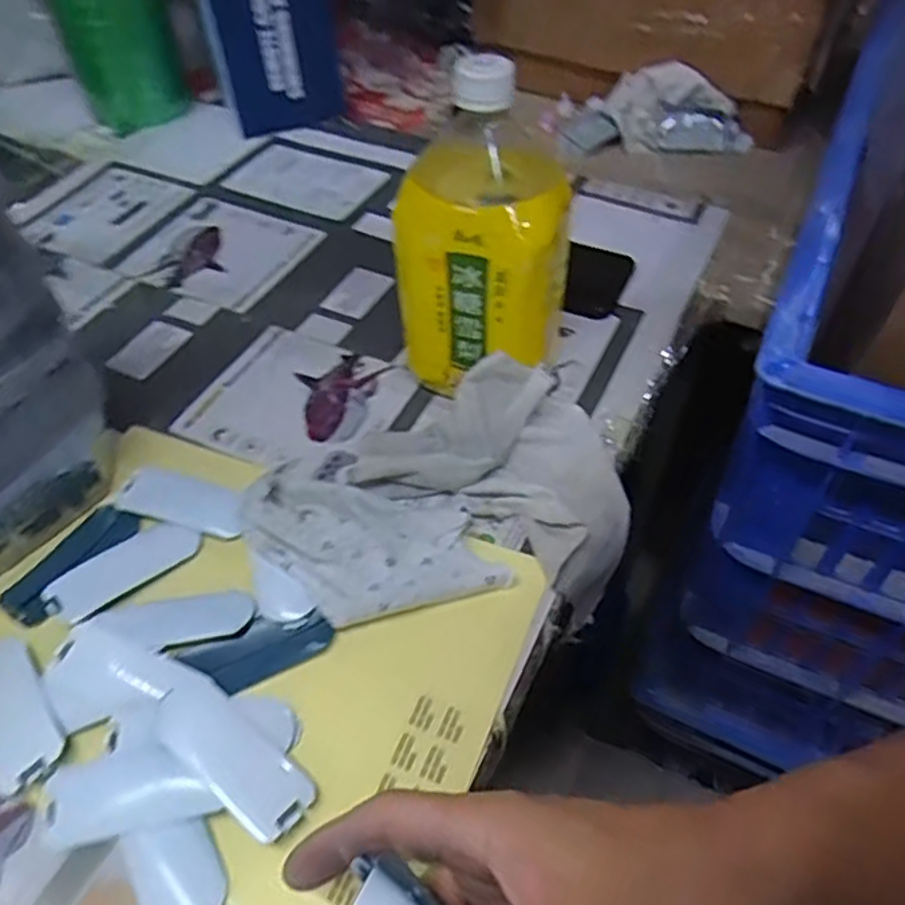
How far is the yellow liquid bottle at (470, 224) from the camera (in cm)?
45.0
